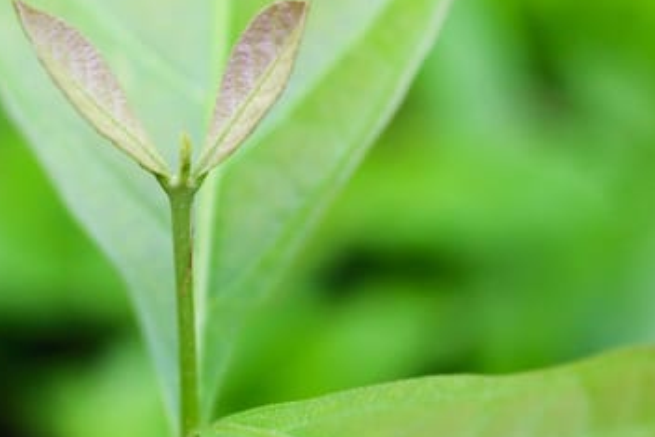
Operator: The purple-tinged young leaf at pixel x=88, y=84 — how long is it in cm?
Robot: 2.0
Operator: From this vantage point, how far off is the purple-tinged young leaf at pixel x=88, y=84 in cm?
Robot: 20.9
